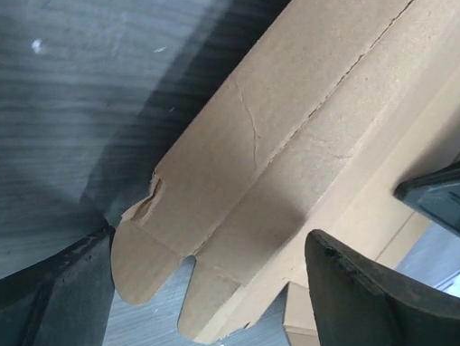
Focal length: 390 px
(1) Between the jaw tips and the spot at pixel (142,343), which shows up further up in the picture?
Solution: the jaw tips
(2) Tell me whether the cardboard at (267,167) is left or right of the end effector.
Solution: right
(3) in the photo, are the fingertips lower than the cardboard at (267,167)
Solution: yes
